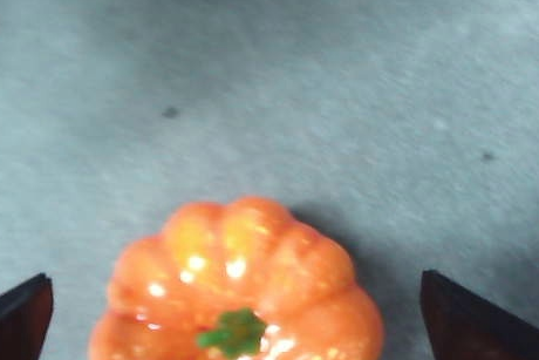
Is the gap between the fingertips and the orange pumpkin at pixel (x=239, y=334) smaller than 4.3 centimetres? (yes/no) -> Yes.
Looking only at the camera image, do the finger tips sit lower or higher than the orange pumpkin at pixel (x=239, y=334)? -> Higher.
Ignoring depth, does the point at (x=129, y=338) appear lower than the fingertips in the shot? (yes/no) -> Yes.
